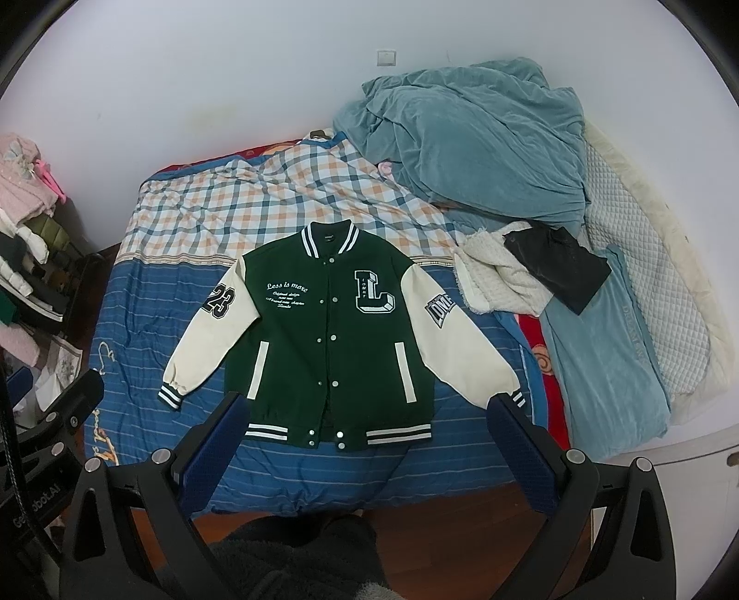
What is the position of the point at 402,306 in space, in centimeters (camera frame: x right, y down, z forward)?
(9.2, -1.2, 76.2)

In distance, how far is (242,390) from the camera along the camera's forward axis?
0.644 meters

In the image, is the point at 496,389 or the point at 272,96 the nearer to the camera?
the point at 496,389

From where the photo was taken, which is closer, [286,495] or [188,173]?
[286,495]

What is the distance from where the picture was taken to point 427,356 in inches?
27.79

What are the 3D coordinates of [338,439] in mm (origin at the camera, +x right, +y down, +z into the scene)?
(-69, 293, 602)

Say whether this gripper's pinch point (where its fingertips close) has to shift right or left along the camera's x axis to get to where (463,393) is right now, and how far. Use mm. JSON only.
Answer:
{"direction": "right", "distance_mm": 234}

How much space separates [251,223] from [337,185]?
0.329 meters

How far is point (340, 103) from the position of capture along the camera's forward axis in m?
1.026

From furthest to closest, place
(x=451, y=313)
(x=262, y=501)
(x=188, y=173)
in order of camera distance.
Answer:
1. (x=188, y=173)
2. (x=451, y=313)
3. (x=262, y=501)

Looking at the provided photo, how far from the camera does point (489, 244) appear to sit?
0.774 m

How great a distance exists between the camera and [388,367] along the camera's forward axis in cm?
68.8

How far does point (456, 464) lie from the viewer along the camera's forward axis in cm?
58.3

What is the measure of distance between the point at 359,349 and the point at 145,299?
0.750 m

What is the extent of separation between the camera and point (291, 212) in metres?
0.923

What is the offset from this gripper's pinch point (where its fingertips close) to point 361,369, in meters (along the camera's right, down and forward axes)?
(-0.019, 0.105, 0.553)

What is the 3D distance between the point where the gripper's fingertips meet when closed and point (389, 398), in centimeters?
55.2

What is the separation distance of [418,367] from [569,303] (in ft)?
1.698

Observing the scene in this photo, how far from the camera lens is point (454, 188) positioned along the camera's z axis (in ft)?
2.640

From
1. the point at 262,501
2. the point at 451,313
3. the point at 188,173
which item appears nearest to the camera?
the point at 262,501

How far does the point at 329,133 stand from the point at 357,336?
0.907 m

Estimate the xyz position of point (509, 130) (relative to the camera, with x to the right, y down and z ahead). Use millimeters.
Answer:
(472, -604, 725)

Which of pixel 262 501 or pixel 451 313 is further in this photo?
pixel 451 313

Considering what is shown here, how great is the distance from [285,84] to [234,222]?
664 millimetres

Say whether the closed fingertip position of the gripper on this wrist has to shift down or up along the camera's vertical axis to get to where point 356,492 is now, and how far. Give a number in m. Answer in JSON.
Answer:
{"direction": "down", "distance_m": 0.375}

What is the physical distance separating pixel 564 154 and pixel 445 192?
18.72 inches

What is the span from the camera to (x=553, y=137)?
0.691m
